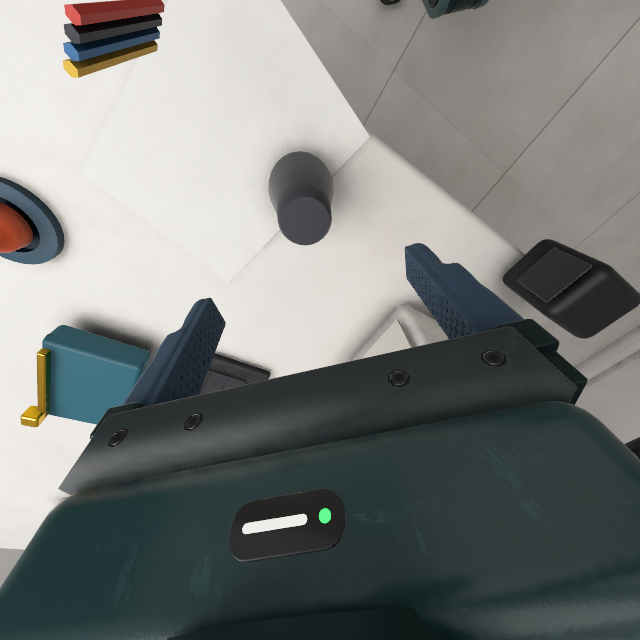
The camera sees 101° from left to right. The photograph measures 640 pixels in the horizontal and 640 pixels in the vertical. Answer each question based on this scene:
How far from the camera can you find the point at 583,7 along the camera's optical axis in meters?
0.811

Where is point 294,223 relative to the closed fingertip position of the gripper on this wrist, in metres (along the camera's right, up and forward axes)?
(-0.019, 0.079, 0.116)

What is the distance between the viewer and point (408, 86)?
0.895 metres

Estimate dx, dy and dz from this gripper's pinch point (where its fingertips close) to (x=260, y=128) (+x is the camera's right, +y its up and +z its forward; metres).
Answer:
(-0.064, 0.208, 0.159)

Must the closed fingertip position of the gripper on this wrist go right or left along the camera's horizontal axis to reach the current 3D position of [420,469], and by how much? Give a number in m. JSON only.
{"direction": "right", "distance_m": 0.023}

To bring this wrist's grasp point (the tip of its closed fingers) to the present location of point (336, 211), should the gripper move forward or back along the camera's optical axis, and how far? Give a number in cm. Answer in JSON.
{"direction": "forward", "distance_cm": 22.4}

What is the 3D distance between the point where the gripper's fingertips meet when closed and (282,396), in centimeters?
9.6

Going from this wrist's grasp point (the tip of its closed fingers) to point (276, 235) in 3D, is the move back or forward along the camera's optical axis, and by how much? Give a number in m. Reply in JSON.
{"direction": "forward", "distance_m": 0.238}

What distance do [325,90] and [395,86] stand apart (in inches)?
33.17

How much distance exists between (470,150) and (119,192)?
3.907ft

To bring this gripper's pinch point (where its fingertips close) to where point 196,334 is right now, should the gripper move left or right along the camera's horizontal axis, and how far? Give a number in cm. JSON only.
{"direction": "left", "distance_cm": 5.3}

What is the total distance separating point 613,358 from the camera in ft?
5.554

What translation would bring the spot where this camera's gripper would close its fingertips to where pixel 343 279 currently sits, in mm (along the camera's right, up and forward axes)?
(46, 49, 289)

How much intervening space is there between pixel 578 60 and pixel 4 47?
146.8 cm

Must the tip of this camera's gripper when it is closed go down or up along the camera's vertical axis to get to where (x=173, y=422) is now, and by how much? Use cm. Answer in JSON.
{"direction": "down", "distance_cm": 4.4}

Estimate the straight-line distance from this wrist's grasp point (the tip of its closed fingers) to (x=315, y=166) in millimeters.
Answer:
215

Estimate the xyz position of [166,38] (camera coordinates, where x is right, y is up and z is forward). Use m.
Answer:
(-0.154, 0.283, 0.263)

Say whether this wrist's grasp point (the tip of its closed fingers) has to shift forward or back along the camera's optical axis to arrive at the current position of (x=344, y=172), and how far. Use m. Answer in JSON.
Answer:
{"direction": "forward", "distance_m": 0.195}

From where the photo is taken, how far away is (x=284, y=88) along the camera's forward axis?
0.291 metres

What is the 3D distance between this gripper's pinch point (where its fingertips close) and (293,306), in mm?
317
